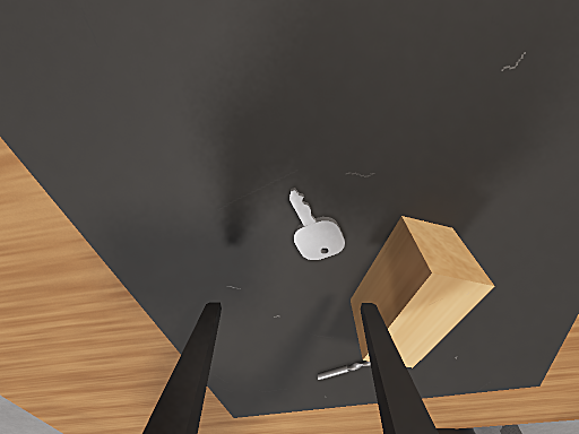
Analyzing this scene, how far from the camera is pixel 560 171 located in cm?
12.5

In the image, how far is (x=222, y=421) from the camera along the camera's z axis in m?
0.276

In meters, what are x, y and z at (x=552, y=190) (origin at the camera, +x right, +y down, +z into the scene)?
(0.115, -0.012, 0.131)

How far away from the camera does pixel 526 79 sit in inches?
4.11

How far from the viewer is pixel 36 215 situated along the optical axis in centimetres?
13.9

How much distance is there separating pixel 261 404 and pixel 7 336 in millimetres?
189

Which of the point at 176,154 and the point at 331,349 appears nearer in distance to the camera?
the point at 176,154

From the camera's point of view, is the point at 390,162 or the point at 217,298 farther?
the point at 217,298

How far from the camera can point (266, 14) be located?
0.305 ft

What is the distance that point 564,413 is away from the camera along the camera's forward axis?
26.8cm

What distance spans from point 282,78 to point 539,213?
13.1 cm

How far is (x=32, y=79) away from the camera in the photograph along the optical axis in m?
0.104

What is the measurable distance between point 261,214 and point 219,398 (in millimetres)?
192

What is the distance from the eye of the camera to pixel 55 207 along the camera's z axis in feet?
0.448

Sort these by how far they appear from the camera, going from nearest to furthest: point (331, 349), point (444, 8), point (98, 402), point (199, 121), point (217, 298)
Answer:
point (444, 8) → point (199, 121) → point (217, 298) → point (331, 349) → point (98, 402)

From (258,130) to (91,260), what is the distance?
4.55 inches

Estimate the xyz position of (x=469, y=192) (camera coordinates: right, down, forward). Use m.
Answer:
(0.079, -0.011, 0.131)
